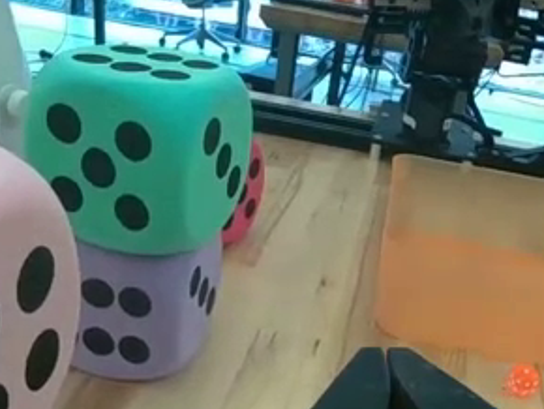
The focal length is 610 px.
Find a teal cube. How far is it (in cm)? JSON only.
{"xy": [137, 119], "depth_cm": 24.6}
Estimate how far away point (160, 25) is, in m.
4.431
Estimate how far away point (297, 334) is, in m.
0.383
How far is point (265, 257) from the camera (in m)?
0.464
